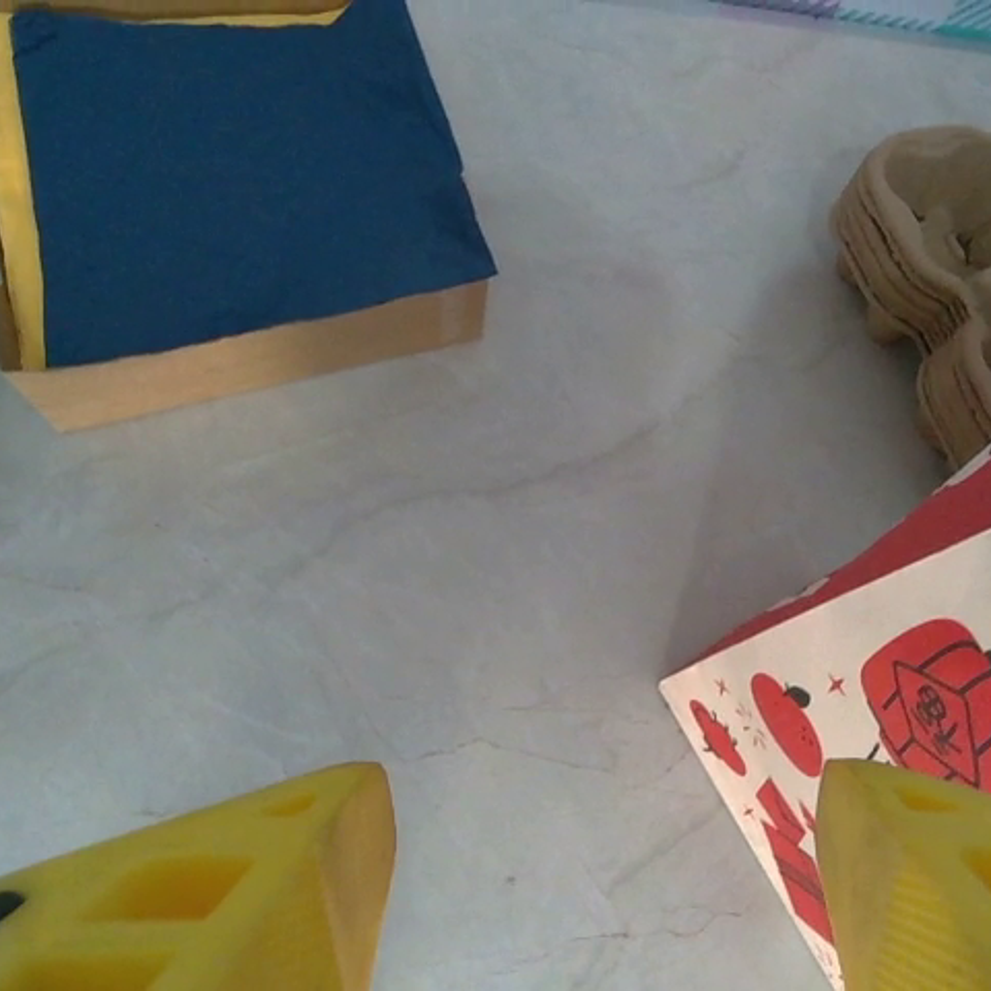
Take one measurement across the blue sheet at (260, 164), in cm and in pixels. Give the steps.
Actual span: about 19.8 cm
Edges: (33, 190), (453, 143)
Apparent span = sqrt((453 - 33)^2 + (190 - 143)^2) = 423 px
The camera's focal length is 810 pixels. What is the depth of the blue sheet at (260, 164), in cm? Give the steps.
Distance = focal length * actual span / apparent span = 810 * 19.8 / 423 = 37.9 cm
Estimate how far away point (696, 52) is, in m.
0.538
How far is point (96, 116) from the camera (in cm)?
39.1
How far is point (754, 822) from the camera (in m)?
0.352
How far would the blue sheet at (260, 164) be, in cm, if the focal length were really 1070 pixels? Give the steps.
Distance = focal length * actual span / apparent span = 1070 * 19.8 / 423 = 50.1 cm
